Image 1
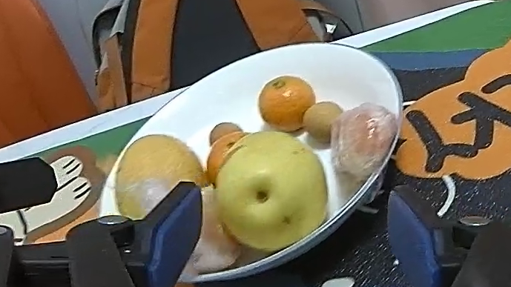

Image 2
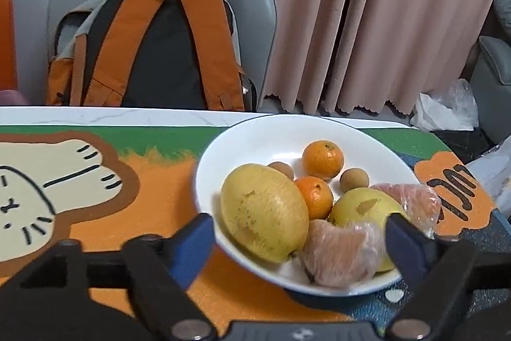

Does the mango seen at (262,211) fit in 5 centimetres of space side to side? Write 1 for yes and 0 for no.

0

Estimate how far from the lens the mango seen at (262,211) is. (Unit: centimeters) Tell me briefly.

Roughly 25 centimetres from the viewpoint.

